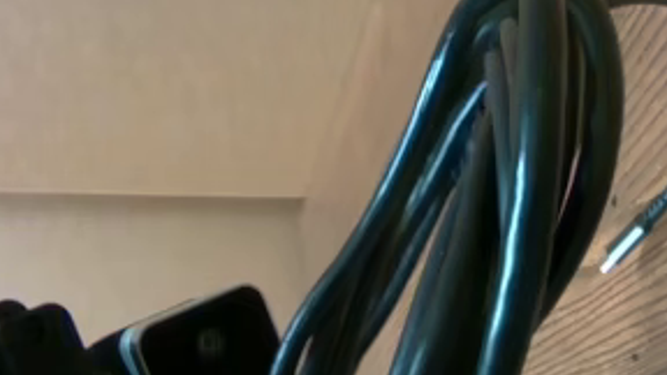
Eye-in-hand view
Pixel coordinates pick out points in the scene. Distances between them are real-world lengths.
I'd like to know the distance between point 658,181 and point 202,112.
Answer:
66 centimetres
Say the depth of point 167,334.
Answer:
22 centimetres
what depth is point 658,181 at
Answer:
33 centimetres
Give me the range from the camera to point 112,322.
Answer:
107 centimetres
Tell me how far into the scene point 633,77 sits, measured from the camera.
Answer:
34 centimetres
